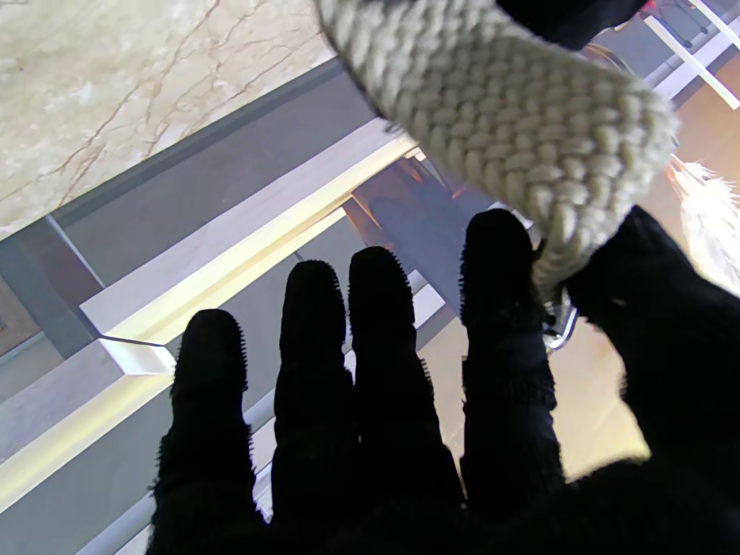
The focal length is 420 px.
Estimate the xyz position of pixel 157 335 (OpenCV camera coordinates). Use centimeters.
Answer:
(-17.9, 4.9, 36.8)

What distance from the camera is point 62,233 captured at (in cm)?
38.1

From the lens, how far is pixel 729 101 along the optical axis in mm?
587

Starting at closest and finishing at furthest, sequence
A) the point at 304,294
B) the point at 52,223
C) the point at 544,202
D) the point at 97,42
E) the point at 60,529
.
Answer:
1. the point at 544,202
2. the point at 304,294
3. the point at 97,42
4. the point at 60,529
5. the point at 52,223

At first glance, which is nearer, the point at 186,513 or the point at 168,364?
the point at 186,513

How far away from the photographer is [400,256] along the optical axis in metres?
0.42

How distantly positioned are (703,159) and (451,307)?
44.1 cm

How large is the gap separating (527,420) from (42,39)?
305 millimetres

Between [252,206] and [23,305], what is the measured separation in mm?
201

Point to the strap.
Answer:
(511, 123)

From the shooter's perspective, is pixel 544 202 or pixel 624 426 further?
pixel 624 426

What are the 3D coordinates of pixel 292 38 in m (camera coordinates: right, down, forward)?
(-0.070, -0.217, 0.386)

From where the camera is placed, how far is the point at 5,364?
343mm

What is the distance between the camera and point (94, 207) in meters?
0.39

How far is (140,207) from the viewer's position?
1.301ft

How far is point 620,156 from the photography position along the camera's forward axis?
7.1 centimetres

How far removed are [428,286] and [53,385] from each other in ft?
1.06

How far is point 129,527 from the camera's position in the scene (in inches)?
12.84
